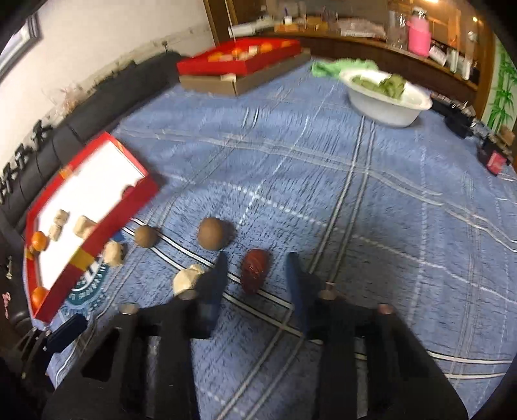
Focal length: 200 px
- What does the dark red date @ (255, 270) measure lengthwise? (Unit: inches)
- 1.3in
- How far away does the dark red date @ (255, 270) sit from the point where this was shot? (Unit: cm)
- 12.9cm
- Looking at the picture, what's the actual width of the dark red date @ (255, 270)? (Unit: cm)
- 1.9cm
